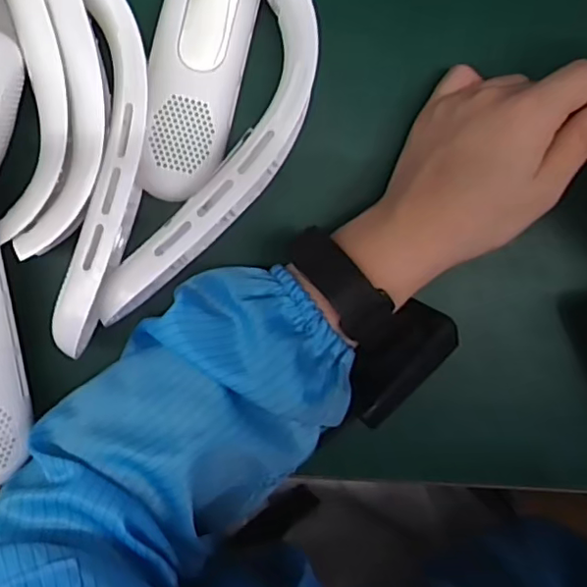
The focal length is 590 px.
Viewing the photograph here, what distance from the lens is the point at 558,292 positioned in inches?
14.67

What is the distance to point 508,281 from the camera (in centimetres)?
37.1

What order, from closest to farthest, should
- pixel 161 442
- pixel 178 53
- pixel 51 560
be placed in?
pixel 51 560
pixel 161 442
pixel 178 53

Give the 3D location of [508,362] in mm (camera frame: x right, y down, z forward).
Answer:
(127, 40, 377)

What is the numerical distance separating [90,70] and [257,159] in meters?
0.090

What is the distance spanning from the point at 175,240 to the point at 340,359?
0.098m

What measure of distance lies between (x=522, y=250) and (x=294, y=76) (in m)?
0.172

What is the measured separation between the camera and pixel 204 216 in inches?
11.23

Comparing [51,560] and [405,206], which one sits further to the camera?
[405,206]

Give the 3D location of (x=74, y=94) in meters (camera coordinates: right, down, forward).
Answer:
(-0.106, -0.096, 0.272)

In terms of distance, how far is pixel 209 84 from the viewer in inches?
11.90

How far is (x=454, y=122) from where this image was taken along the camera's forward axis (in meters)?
0.302

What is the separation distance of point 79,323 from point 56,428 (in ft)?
0.185

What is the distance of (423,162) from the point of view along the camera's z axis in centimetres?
30.9

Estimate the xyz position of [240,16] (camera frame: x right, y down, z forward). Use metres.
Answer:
(-0.028, -0.146, 0.302)

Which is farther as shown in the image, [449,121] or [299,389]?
[449,121]

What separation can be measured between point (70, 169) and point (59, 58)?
53mm

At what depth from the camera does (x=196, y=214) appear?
286 mm

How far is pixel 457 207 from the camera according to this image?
29.3 cm

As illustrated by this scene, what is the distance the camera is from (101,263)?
277 millimetres

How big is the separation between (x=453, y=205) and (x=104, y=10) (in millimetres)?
191

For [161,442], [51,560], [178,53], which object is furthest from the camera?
[178,53]

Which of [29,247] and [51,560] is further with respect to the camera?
[29,247]
